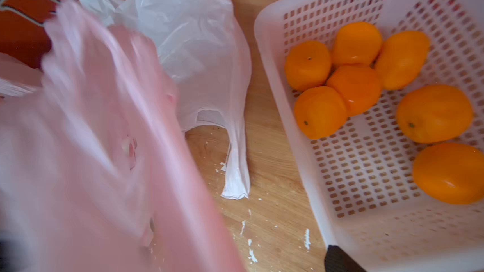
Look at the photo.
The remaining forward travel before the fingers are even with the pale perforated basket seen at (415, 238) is 0.087 m.
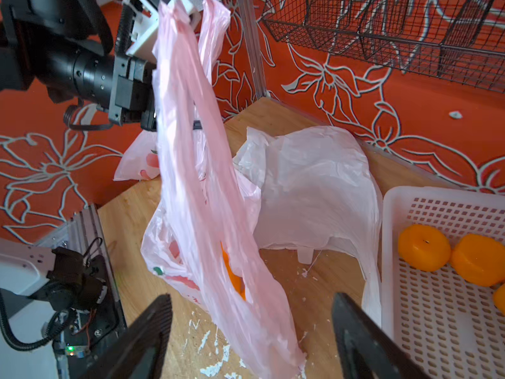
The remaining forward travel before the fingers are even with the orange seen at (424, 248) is 0.219 m.
